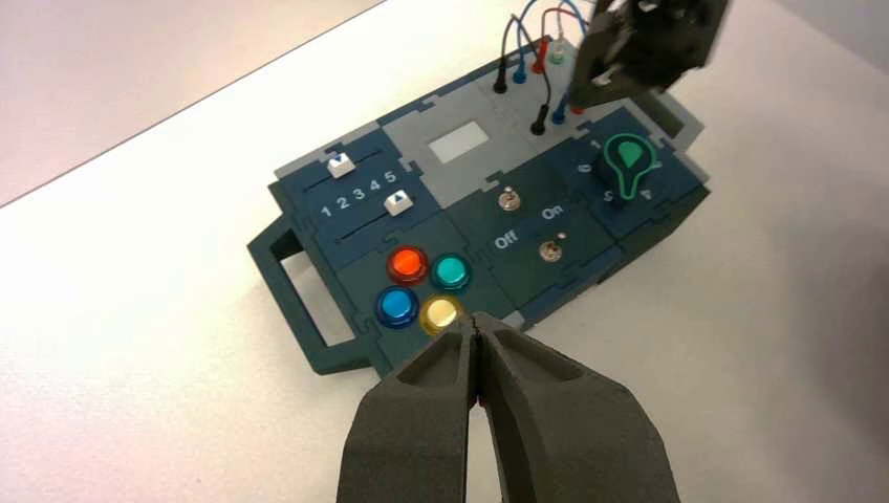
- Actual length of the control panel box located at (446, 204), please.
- Approx. 0.383 m
